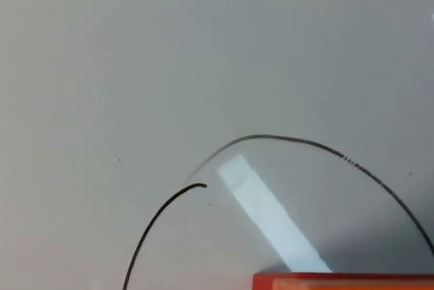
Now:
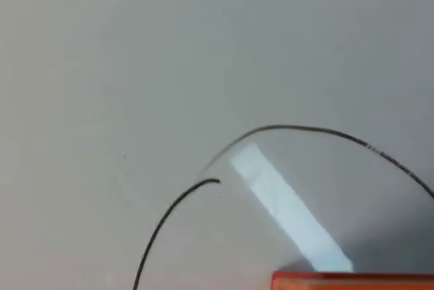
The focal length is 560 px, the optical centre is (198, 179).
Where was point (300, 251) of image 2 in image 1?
[279, 255]
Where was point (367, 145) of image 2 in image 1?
[344, 156]
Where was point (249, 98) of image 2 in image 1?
[235, 109]
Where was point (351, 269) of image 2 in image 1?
[327, 272]
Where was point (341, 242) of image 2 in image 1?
[318, 246]
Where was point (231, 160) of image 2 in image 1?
[217, 166]
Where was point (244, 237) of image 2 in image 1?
[228, 240]
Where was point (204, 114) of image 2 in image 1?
[192, 122]
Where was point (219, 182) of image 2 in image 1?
[205, 186]
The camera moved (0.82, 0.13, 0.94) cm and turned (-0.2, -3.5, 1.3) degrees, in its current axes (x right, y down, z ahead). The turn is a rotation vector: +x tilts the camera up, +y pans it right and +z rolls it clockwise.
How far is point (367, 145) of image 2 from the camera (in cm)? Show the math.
Match in image 1: (344, 156)
Lens distortion: small
With the camera's turn undone = (344, 156) rotated by (0.2, 3.5, -1.3) degrees = (381, 150)
Shift in x = 381 - 367 = 14 px
Pixels from centre = 381 - 198 = 183 px
Depth = (focal length * move right - pixels from centre * move ahead) / shift = (560 * 0.82 - 183 * 0.94) / 14 = (459.2 - 172.02) / 14 = 287.18 / 14 = 20.5 cm
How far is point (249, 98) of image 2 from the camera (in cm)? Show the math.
Match in image 1: (235, 109)
Lens distortion: small
With the camera's turn undone = (235, 109) rotated by (0.2, 3.5, -1.3) degrees = (268, 105)
Shift in x = 268 - 249 = 19 px
Pixels from centre = 268 - 198 = 70 px
Depth = (focal length * move right - pixels from centre * move ahead) / shift = (560 * 0.82 - 70 * 0.94) / 19 = (459.2 - 65.8) / 19 = 393.4 / 19 = 20.7 cm
